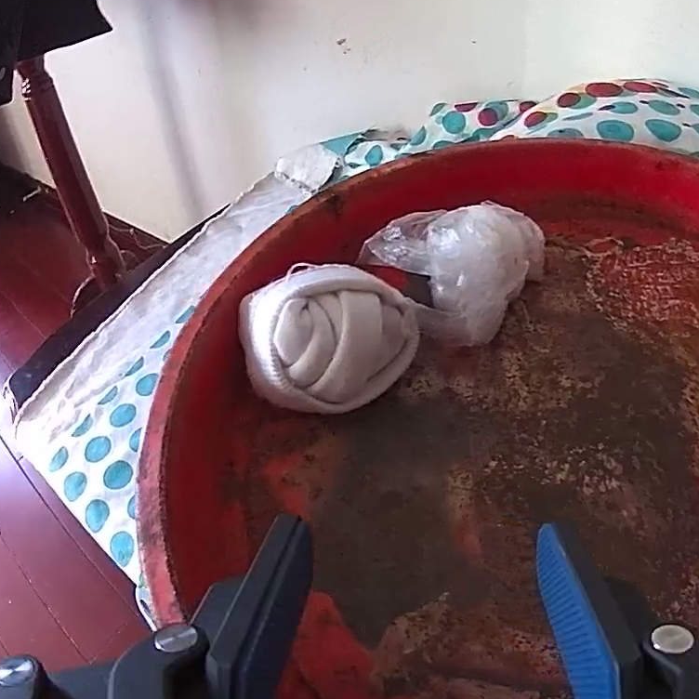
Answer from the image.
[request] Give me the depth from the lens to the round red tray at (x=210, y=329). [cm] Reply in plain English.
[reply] The round red tray at (x=210, y=329) lies at roughly 18.9 centimetres from the camera.
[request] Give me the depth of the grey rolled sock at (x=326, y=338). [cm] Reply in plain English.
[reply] The grey rolled sock at (x=326, y=338) lies at roughly 17.6 centimetres from the camera.
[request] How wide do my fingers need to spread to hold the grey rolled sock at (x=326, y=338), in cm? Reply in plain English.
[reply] Measured across, the grey rolled sock at (x=326, y=338) comes to 6.4 centimetres.
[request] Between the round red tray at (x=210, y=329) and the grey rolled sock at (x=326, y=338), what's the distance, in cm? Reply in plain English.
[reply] A string stretched from the round red tray at (x=210, y=329) to the grey rolled sock at (x=326, y=338) would measure 4.6 centimetres.
